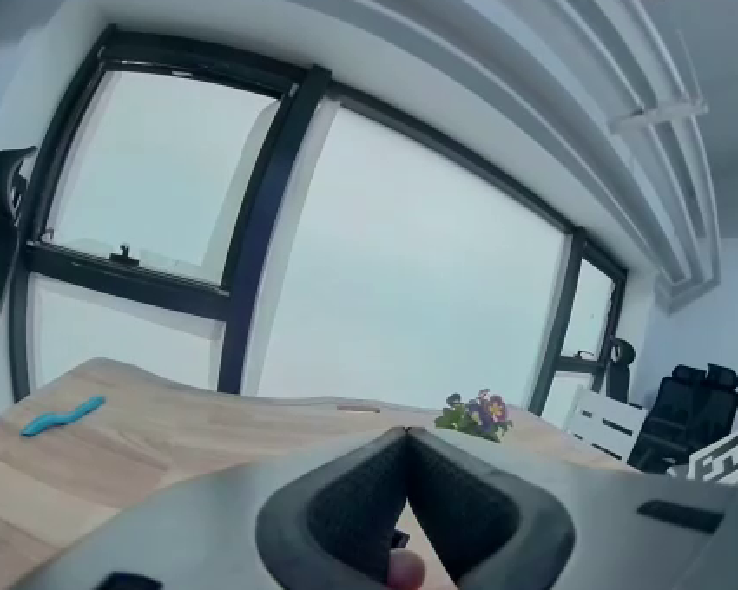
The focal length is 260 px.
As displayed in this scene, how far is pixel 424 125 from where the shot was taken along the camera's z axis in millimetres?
963

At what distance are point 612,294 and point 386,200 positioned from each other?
80.74 inches

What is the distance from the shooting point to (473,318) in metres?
1.200

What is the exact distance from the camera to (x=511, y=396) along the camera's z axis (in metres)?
1.363

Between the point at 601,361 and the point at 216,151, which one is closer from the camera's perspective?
the point at 216,151

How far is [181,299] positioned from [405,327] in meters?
0.839

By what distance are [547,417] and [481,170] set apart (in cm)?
166.1

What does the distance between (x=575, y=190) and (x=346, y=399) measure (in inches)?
53.17

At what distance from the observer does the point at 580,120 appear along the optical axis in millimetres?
810

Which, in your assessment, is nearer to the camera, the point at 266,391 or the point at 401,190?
the point at 266,391

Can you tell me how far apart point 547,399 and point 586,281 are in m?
0.871

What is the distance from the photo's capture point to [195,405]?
0.470 metres

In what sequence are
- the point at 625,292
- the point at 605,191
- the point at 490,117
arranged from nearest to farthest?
the point at 490,117 < the point at 605,191 < the point at 625,292

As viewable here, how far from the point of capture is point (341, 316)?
1005 millimetres

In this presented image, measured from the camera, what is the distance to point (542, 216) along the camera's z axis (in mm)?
1262

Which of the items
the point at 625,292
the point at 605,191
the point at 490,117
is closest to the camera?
the point at 490,117

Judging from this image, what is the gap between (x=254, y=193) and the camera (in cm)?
78.4

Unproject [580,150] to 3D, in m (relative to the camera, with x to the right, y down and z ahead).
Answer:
(0.991, -0.715, 0.927)

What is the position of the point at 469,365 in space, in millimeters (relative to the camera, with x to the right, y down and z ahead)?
(504, 356, 1227)

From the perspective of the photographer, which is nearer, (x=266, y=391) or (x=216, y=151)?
(x=216, y=151)

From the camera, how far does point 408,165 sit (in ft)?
3.350

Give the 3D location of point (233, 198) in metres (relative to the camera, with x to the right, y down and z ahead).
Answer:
(-0.467, -0.330, 0.835)

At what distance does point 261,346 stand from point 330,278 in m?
0.357
